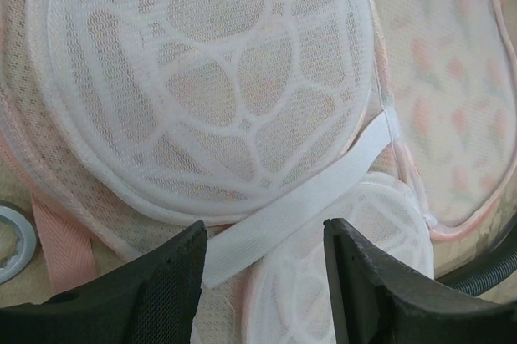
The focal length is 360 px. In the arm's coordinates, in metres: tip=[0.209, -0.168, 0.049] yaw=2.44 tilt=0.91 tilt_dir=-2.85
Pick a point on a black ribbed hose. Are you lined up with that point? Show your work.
Black ribbed hose: pixel (489, 268)
Spot straight below the gripper: (242, 214)
Error right in the picture ≈ 0.246 m
Error up in the picture ≈ -0.084 m
Picture right, in the arm's axes = (cos(yaw), sin(yaw)) = (cos(2.44), sin(2.44)) = (-0.764, 0.645)
Picture up, in the arm's axes = (-sin(yaw), cos(yaw)) = (-0.645, -0.764)
Move = error right × picture right + error up × picture up = 0.246 × (-0.764, 0.645) + (-0.084) × (-0.645, -0.764) = (-0.134, 0.223) m
Goal = tip + move = (0.209, -0.168) + (-0.134, 0.223) = (0.075, 0.055) m
Length of the move = √((-0.134)² + 0.223²) = 0.260 m
Lined up (within 0.02 m)? 0.260 ≥ 0.02, so no
